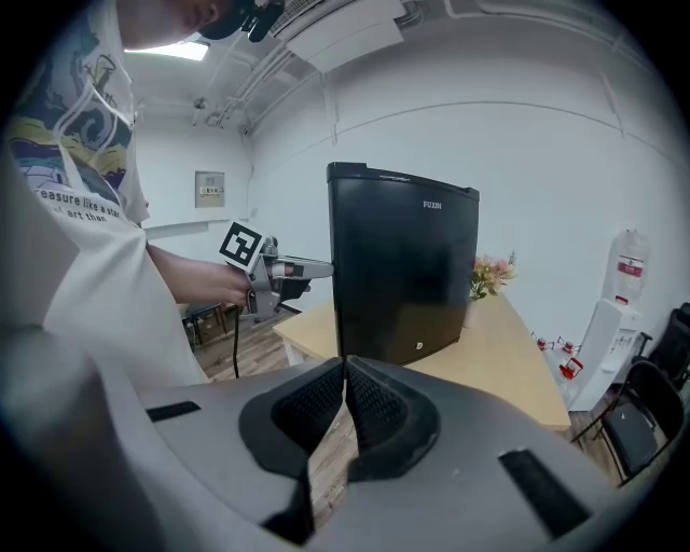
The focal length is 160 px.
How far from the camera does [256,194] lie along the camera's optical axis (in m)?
2.270

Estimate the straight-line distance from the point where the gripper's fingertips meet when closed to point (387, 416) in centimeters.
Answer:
5.3

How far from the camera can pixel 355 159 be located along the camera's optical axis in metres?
1.289

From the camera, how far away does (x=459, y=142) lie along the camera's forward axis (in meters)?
0.814

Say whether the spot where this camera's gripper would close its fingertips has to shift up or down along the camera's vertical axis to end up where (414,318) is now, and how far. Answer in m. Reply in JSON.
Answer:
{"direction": "down", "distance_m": 0.048}

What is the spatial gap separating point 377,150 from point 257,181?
2.023 meters

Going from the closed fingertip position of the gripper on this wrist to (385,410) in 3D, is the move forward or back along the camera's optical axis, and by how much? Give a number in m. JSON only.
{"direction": "back", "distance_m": 0.040}

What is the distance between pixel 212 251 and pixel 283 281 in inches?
103.43

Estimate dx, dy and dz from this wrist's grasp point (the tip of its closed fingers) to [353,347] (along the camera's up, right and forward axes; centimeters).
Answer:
(-10.2, 2.3, 23.5)

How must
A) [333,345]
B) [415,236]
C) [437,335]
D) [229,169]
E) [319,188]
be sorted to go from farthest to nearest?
[229,169]
[319,188]
[333,345]
[437,335]
[415,236]

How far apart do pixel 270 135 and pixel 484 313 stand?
10.364ft

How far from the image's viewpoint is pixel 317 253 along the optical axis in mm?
1774

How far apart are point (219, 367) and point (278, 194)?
212.2 cm

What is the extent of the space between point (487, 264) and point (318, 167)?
1733mm

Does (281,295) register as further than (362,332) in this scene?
No

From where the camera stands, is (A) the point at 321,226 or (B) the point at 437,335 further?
(A) the point at 321,226

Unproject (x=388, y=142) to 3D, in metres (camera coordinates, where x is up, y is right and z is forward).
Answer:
(1.105, 0.352, 1.095)

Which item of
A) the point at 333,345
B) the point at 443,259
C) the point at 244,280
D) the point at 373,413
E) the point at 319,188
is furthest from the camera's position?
the point at 319,188

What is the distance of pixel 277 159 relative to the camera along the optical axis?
1.851 metres

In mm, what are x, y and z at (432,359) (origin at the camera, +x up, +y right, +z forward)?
(-251, 265, 433)

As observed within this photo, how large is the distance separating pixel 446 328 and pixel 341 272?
37.9cm

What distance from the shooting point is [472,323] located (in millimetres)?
553

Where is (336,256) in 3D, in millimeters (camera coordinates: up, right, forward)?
(37, -16, 285)

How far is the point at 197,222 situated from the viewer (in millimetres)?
1812

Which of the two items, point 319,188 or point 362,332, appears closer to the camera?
point 362,332

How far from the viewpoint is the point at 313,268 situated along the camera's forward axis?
0.892 ft

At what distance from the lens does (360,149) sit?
1.237 metres
